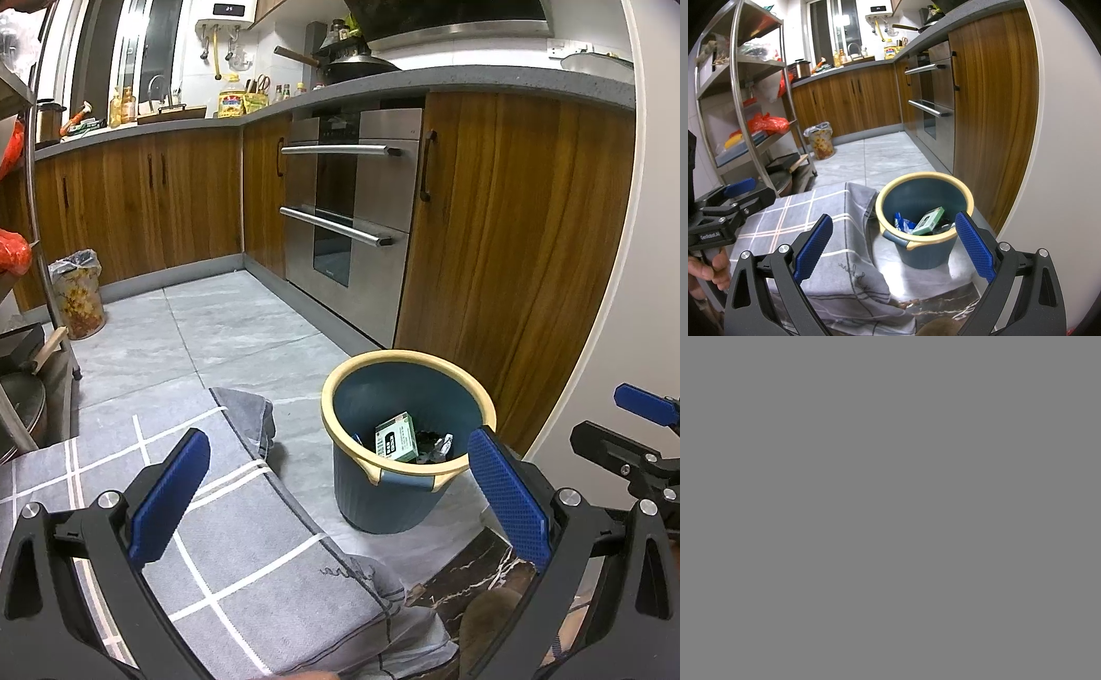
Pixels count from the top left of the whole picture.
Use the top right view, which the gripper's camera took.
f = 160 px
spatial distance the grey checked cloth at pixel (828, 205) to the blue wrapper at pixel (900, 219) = 24.4 cm
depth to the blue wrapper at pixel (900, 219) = 45.9 cm
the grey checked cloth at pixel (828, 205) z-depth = 49.0 cm
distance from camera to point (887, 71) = 135.1 cm
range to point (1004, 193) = 37.7 cm
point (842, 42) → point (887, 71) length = 106.3 cm
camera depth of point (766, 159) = 96.2 cm
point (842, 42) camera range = 158.1 cm
